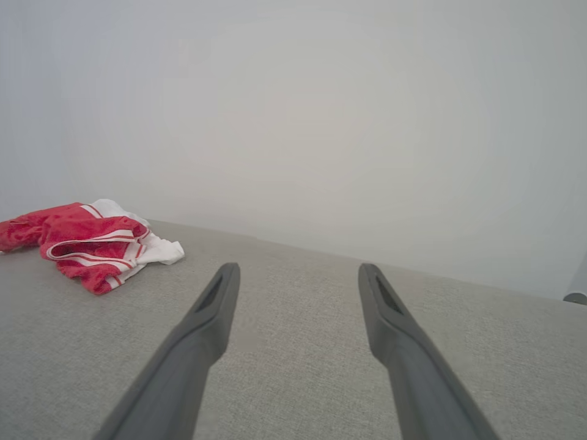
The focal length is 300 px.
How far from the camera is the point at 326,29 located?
524 mm

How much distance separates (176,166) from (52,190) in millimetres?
523

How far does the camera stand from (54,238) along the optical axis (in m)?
0.409

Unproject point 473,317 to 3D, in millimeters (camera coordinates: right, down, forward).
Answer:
(201, 109, 337)

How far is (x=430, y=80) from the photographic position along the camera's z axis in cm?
49.9

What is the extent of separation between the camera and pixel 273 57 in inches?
22.52

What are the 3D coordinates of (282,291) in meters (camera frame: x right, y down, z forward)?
(-0.014, 0.087, 0.370)

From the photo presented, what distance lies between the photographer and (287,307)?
1.120 ft

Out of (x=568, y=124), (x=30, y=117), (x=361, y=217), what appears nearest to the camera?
(x=568, y=124)

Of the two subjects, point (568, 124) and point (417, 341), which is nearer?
point (417, 341)

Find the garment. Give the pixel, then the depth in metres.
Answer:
(88,244), 0.406 metres

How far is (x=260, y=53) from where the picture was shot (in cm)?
57.7

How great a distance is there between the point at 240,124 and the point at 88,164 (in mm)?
525

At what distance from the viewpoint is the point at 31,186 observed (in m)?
0.896

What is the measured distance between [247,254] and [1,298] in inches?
11.92

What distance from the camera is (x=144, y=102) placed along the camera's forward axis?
0.714 m

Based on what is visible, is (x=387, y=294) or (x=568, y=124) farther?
(x=568, y=124)

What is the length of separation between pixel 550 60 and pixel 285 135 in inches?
17.46
